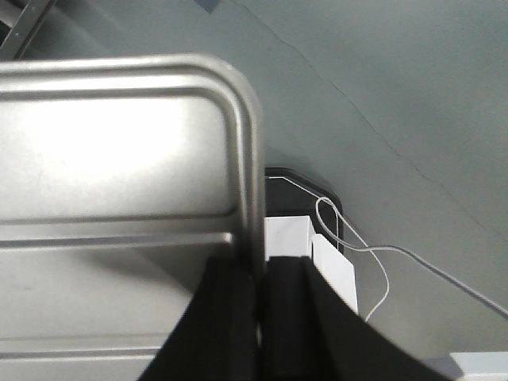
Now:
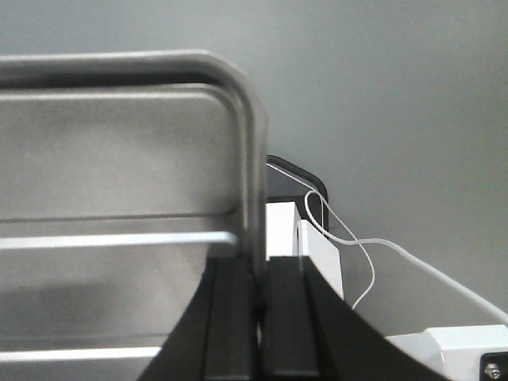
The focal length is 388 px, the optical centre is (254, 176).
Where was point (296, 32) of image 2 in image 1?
[316, 47]
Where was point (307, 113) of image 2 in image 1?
[325, 127]
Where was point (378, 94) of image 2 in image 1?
[396, 110]
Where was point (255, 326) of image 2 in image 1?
on the gripper
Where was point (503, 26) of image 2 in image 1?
out of view
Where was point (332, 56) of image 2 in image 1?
[351, 72]
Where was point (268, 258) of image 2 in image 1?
on the gripper
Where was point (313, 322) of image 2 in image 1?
on the gripper
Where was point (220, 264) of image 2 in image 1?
on the gripper
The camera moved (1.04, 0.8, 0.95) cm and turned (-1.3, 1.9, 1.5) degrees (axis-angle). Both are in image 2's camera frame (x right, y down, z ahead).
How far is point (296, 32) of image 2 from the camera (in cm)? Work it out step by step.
Match in image 1: (316, 47)
Lens distortion: small
With the camera's turn undone = (316, 47) rotated by (1.3, -1.9, -1.5) degrees = (300, 36)
Parallax in x = 300 - 296 = 4 px, too small to triangulate
Depth by eye ≈ 92.0 cm
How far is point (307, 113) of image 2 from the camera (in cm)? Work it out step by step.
Match in image 1: (325, 127)
Lens distortion: small
With the camera's turn undone = (325, 127) rotated by (1.3, -1.9, -1.5) degrees = (311, 117)
Parallax in x = 311 - 307 = 4 px, too small to triangulate
Depth by eye ≈ 95.2 cm
